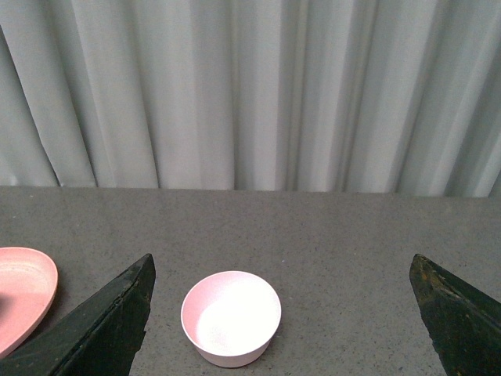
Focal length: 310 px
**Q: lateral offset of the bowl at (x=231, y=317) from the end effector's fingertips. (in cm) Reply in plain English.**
3.5 cm to the left or so.

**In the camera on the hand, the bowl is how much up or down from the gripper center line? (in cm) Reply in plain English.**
Roughly 28.5 cm down.

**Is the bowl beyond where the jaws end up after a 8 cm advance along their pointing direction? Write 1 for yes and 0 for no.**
1

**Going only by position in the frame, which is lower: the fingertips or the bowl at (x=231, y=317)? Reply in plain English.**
In the frame, the bowl at (x=231, y=317) appears lower than the fingertips.

